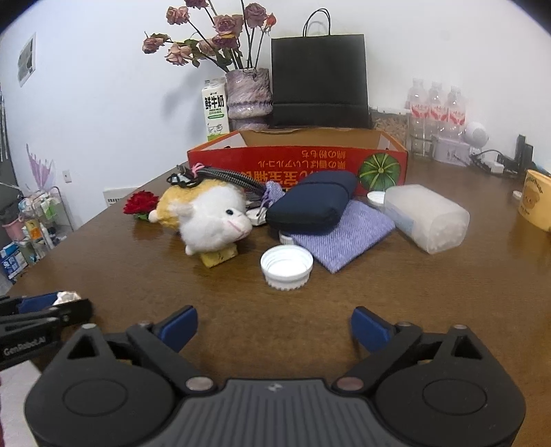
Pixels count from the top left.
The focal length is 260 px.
How far off is the white cap @ <287, 267> from whoever took this picture?
[1] 4.7 inches
[2] 2.7 inches
[3] 13.5 inches
[4] 7.9 inches
4
How far off is pixel <235, 77> from whoever took this picture?
[1] 23.4 inches
[2] 8.4 inches
[3] 14.0 inches
1
How far off is the plush @ <207, 217> from whoever took this picture?
[1] 16.6 inches
[2] 8.2 inches
[3] 4.1 inches
2
How far off is pixel <153, 287> from whoever took this picture?
[1] 4.1 inches
[2] 8.5 inches
2
